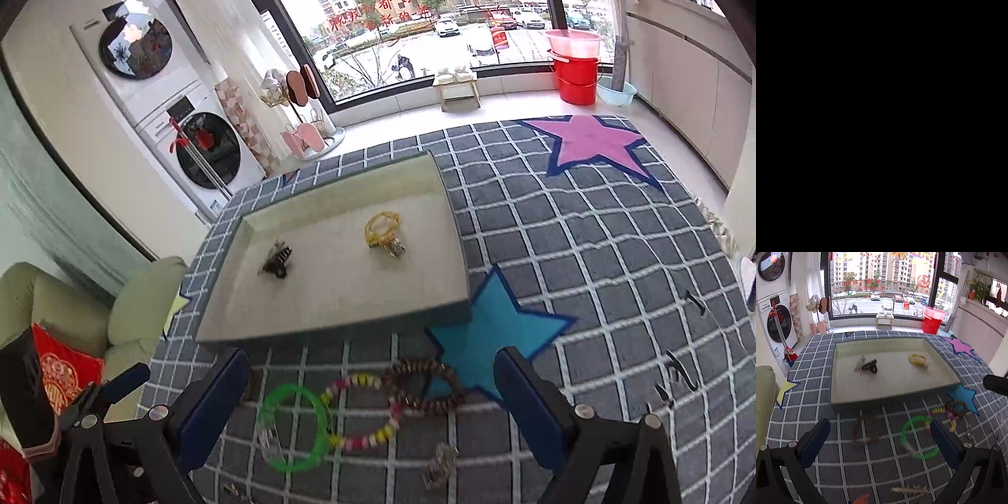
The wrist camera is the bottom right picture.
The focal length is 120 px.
**Question:** Say the depth of the black hair clip near (869, 367). Roughly is fine.
**Answer:** 28 cm

**Question:** Estimate the distance that separates the red bucket near (933, 320) and the point at (799, 390). Roughly is fine.
**Answer:** 196 cm

**Question:** Say the depth of the stool near (885, 319). Roughly is fine.
**Answer:** 174 cm

